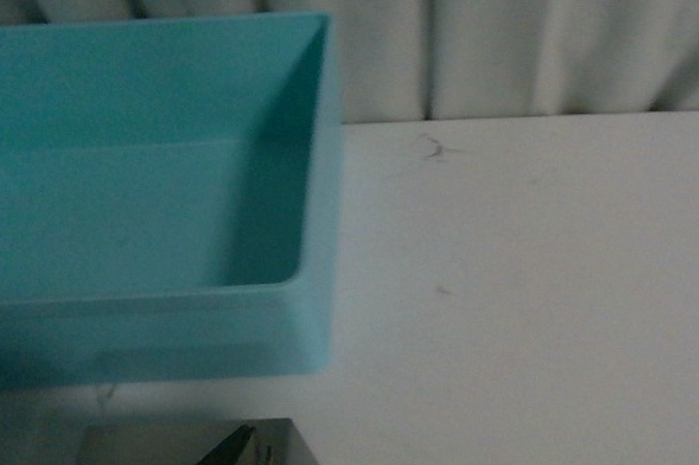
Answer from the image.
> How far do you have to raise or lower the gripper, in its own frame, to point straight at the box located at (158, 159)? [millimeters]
Down: 52 millimetres
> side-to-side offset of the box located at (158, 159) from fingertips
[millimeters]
Left: 220 millimetres
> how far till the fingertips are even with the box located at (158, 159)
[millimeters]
372 millimetres
